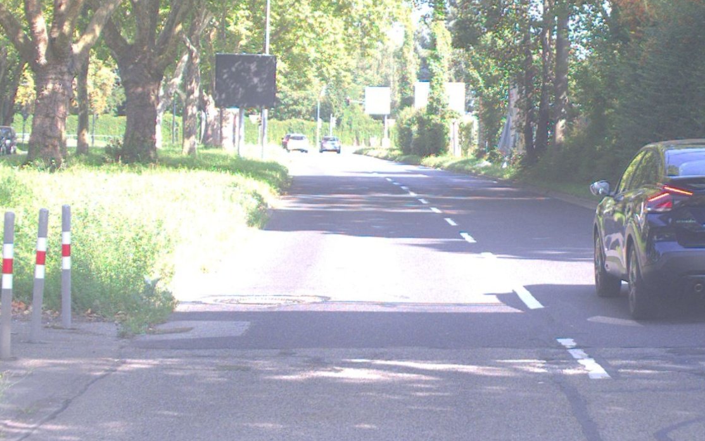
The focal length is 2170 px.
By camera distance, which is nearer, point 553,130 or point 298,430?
point 298,430

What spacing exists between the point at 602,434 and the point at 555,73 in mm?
56677

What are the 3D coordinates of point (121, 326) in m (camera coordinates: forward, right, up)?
(17.91, -1.89, -0.86)

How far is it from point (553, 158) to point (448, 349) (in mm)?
52494

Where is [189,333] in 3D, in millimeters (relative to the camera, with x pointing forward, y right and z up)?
(17318, -1292, -889)

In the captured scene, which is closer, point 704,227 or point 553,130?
point 704,227

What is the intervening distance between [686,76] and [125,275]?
21.1 m

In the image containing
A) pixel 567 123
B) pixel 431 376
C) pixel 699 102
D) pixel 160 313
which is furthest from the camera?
pixel 567 123

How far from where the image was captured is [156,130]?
59.5 meters

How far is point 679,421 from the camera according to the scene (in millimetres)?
11611

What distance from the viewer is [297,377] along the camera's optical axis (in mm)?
13833

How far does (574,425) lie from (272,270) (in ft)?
43.9

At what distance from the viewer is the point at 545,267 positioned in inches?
992

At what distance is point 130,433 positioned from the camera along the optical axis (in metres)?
11.2

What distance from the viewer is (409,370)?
14.2 metres

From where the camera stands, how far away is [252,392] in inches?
511

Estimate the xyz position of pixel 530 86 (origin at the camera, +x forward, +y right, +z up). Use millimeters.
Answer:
(67837, 5574, 4161)

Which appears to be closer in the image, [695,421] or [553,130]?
[695,421]

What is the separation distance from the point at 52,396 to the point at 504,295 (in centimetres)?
879

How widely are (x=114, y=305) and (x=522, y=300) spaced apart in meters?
4.04

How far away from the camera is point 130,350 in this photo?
1589cm

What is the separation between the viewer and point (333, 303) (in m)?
20.1

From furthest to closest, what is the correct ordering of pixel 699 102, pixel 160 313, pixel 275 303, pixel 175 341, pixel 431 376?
pixel 699 102 → pixel 275 303 → pixel 160 313 → pixel 175 341 → pixel 431 376
